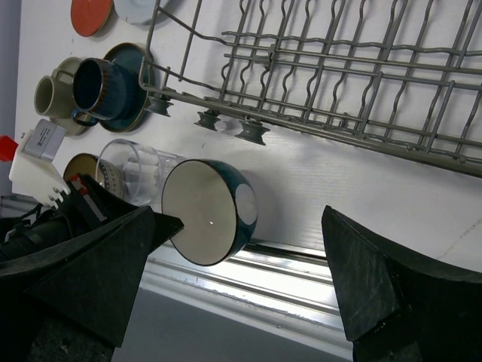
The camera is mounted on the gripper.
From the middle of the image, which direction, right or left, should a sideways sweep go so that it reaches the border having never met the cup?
right

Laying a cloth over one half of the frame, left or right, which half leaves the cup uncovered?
right

